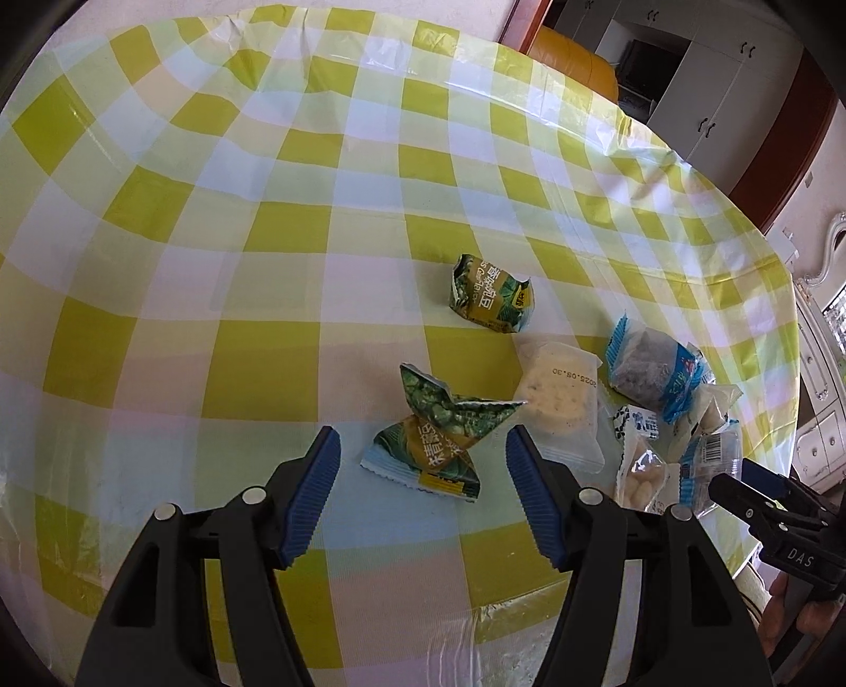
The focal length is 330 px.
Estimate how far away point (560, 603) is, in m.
0.114
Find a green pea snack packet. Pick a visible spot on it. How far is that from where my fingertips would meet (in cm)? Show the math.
Where the fingertips would meet: at (423, 436), depth ≈ 13.1 cm
Green pea snack packet: at (489, 296), depth ≈ 18.2 cm
Forward = object depth − fingertip depth = 18.2 − 13.1 = 5.1 cm
Right of the fingertips ≈ 3.7 cm
Down from the fingertips ≈ -6.6 cm
Straight-line distance = √(forward² + right² + down²) = √(5.1² + 3.7² + (-6.6)²) = 9.1 cm
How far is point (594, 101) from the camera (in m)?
0.341
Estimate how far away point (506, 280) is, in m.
0.197
